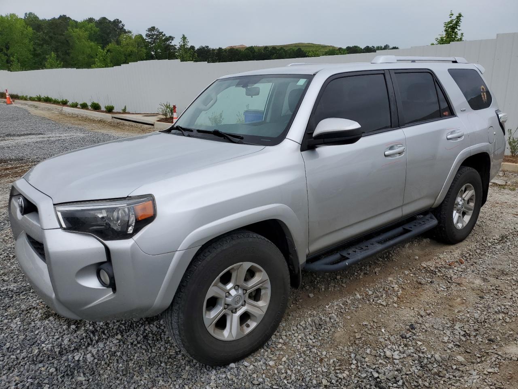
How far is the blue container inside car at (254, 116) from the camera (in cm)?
323.4
